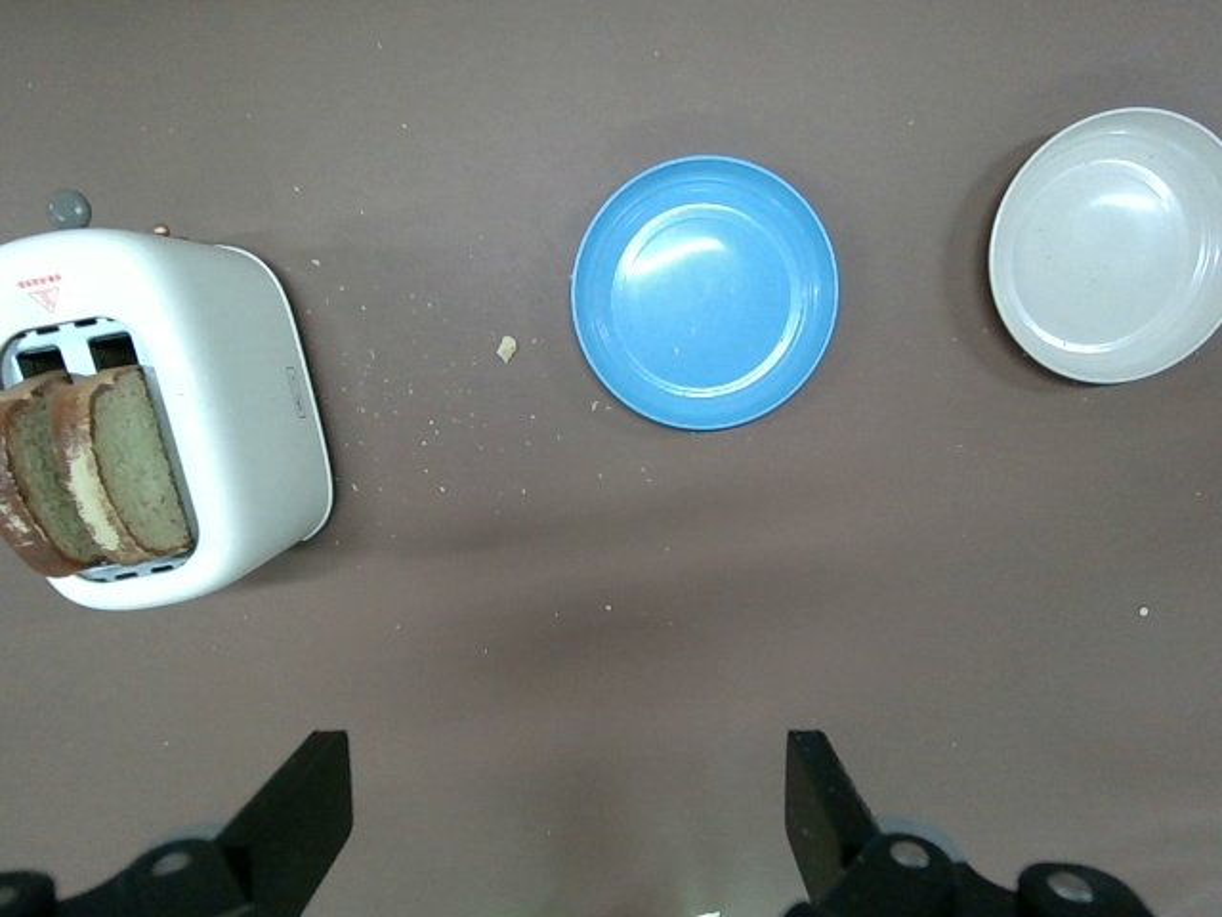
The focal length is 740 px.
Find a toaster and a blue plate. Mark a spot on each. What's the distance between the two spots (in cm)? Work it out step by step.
Toaster: at (96, 300), depth ≈ 40.9 cm
Blue plate: at (707, 291), depth ≈ 56.3 cm
Difference in the image plane ≈ 36.2 cm
Depth difference = 56.3 - 40.9 = 15.4 cm
Straight-line distance = √(difference in the image plane² + depth difference²) = √(36.2² + 15.4²) = 39.3 cm
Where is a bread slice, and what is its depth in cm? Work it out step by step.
Location: (104, 419)
Edge pixels: (90, 376), (144, 560)
Size in pixels = √((144 - 90)² + (560 - 376)²) = 192 px
True size ≈ 10.1 cm
Distance = focal length · true size / size in pixels = 740 · 10.1 / 192 = 38.9 cm
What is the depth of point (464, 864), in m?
0.66
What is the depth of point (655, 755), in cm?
64.1
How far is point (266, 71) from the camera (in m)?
0.54
